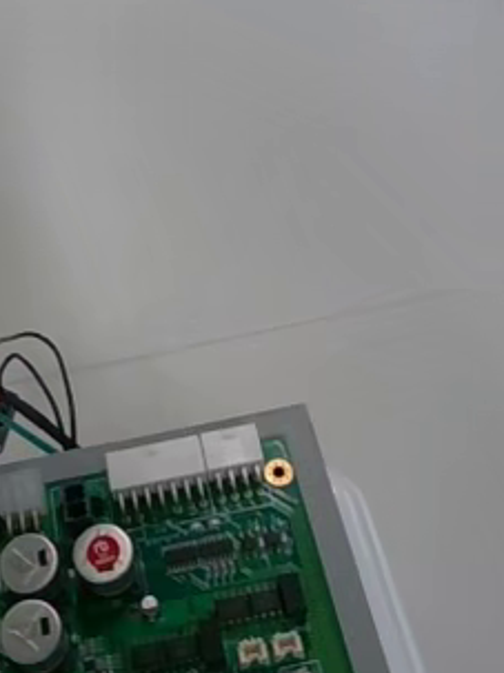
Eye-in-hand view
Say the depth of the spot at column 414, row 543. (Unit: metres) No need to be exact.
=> Around 0.42 m
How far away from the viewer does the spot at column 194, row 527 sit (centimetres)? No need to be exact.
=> Around 28 cm
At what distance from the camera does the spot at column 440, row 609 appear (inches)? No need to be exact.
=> Around 16 in
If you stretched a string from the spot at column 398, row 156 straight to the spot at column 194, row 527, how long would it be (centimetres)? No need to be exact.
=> Around 35 cm
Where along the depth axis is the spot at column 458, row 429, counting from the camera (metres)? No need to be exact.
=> Around 0.45 m
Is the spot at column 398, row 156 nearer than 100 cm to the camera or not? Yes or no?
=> Yes
